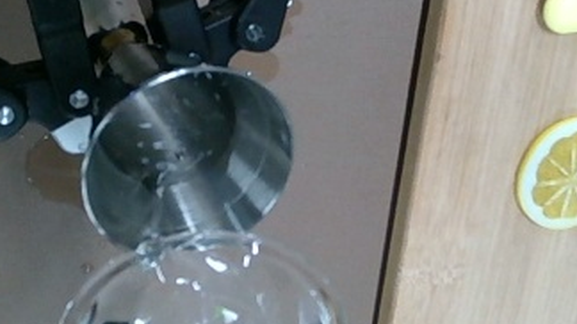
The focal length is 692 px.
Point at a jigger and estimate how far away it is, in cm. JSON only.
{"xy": [189, 152], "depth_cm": 16.1}
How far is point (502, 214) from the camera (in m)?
0.334
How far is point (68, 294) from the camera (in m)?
0.317
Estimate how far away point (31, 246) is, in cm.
30.5
